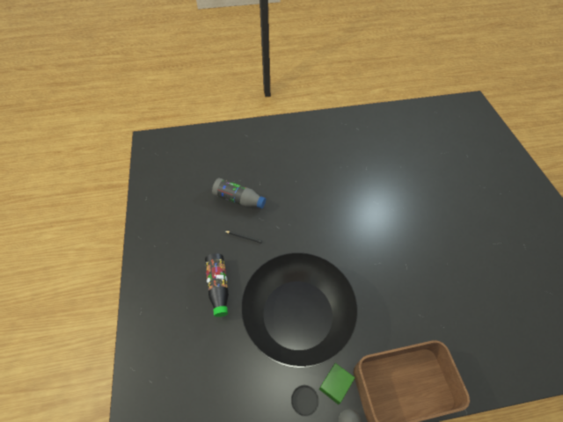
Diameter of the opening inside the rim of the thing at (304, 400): 5.2 centimetres
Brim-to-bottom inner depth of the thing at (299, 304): 6.1 centimetres
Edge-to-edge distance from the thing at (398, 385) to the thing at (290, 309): 3.7 centimetres
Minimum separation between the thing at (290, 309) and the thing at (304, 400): 4.2 centimetres
